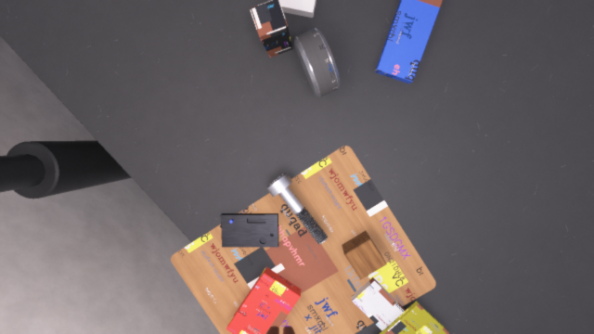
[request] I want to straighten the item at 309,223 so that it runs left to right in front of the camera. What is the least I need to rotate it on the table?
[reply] about 52°
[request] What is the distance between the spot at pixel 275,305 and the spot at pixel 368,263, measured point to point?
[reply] about 16 cm
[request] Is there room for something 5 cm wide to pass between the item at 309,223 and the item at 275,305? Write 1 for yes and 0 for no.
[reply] 1
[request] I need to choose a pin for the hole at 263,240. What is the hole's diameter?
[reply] about 1 cm
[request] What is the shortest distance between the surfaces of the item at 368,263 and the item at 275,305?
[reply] about 9 cm
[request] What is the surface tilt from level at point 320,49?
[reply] about 7°
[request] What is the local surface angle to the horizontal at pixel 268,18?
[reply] about 0°
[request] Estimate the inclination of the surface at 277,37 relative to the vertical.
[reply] about 0°
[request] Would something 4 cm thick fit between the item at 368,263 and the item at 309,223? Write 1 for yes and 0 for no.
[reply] 0
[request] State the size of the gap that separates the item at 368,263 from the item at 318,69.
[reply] about 21 cm
